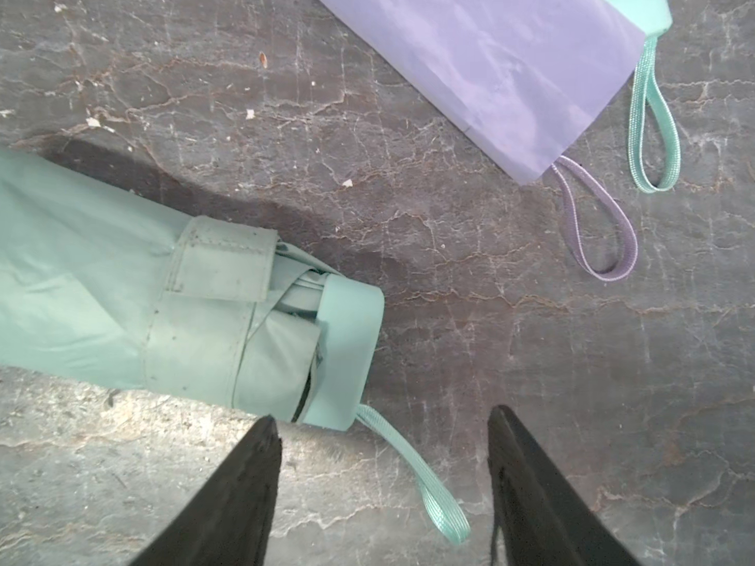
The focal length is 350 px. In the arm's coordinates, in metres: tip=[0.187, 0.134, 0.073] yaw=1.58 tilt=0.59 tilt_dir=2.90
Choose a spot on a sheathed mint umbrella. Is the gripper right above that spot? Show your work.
Sheathed mint umbrella: at (47, 272)
Where the gripper would land: (365, 401)
Gap right in the picture ≈ -0.098 m
Gap up in the picture ≈ 0.044 m
Picture right, in the arm's axes = (cos(yaw), sin(yaw)) = (cos(1.58), sin(1.58)) = (-0.009, 1.000)
Picture up, in the arm's axes = (-sin(yaw), cos(yaw)) = (-1.000, -0.009)
Move = gap right × picture right + gap up × picture up = -0.098 × (-0.009, 1.000) + 0.044 × (-1.000, -0.009) = (-0.043, -0.098) m
Goal = tip + move = (0.187, 0.134) + (-0.043, -0.098) = (0.144, 0.036) m
Length of the move = √((-0.043)² + (-0.098)²) = 0.107 m
Lined up (within 0.02 m)? 0.107 ≥ 0.02, so no
